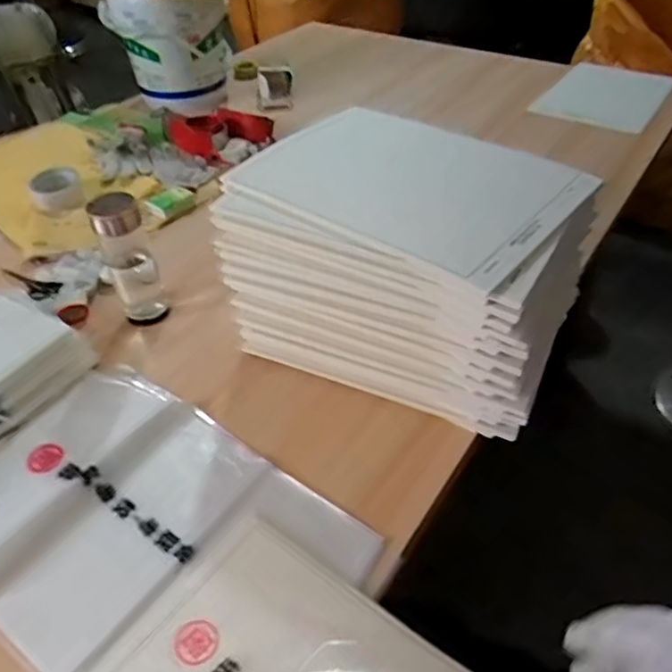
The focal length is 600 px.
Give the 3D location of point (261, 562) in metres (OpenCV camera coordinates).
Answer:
(-0.073, 0.224, 0.604)

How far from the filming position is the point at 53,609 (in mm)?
597

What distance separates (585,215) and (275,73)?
38.37 inches

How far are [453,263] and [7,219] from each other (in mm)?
800

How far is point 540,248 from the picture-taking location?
1.999ft

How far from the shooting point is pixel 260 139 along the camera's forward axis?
129.0cm

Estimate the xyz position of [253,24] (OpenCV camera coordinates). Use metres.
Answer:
(-0.318, -1.204, 2.294)

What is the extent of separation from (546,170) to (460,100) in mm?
866

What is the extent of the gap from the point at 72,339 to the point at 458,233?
55.2 centimetres

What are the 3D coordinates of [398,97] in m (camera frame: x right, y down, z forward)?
(0.165, -0.624, 1.543)

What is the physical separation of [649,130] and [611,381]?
2.464ft

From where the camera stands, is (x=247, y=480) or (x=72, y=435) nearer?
(x=247, y=480)

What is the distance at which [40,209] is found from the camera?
3.569 ft

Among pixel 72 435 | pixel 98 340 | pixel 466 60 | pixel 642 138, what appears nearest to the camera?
pixel 72 435

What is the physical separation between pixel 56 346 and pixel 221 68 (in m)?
0.889

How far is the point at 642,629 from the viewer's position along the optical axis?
449 mm

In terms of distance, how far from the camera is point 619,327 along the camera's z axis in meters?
1.668

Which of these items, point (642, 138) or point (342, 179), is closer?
point (342, 179)

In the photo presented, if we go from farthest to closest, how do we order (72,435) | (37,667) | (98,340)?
1. (98,340)
2. (72,435)
3. (37,667)

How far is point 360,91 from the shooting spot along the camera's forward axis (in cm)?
158.3

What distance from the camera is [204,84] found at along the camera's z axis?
141.6 cm

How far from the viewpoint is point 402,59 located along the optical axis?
151.5 centimetres

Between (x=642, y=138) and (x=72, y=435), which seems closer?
(x=72, y=435)
